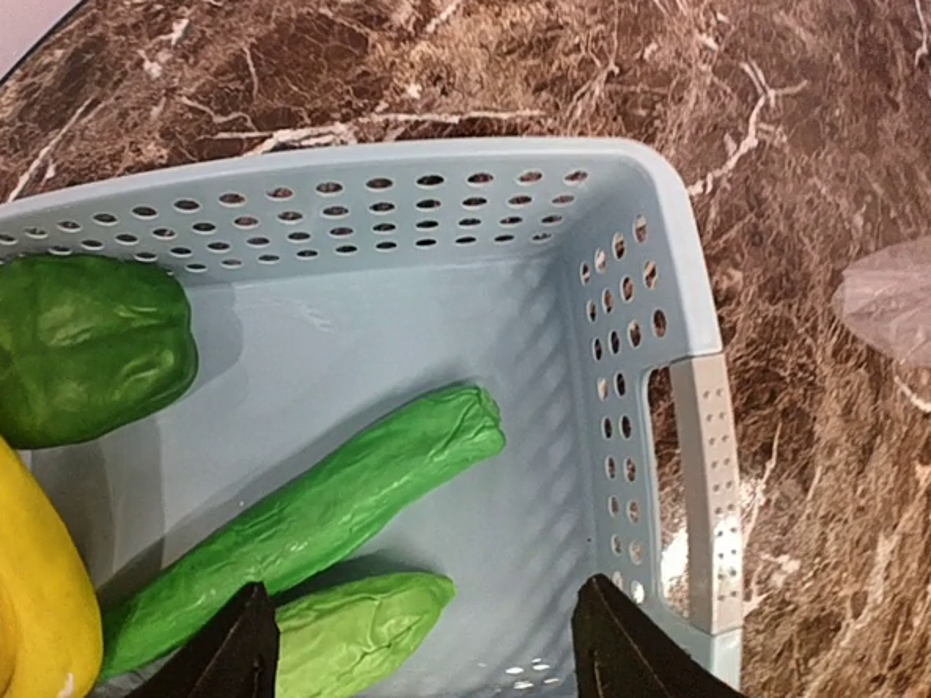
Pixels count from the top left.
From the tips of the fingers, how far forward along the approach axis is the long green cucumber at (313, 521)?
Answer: 6.6cm
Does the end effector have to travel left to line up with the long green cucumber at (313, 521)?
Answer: yes
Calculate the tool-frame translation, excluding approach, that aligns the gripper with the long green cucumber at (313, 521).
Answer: 3.7cm left, 4.3cm down
